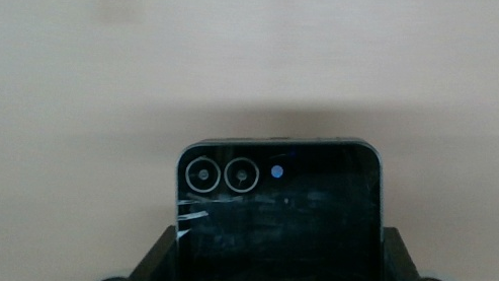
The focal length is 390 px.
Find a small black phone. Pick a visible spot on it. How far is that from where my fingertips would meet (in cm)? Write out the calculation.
Where the fingertips would meet: pixel (282, 241), depth ~ 16.4 cm
Small black phone: pixel (279, 215), depth ~ 13.5 cm
Forward = object depth - fingertip depth = 13.5 - 16.4 = -2.9 cm
Right of the fingertips ~ 0.1 cm
Down from the fingertips ~ -2.0 cm
Straight-line distance = sqrt(forward**2 + right**2 + down**2) = sqrt((-2.9)**2 + 0.1**2 + (-2.0)**2) = 3.5 cm
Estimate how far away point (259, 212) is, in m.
0.135
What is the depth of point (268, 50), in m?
0.226
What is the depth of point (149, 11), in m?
0.224
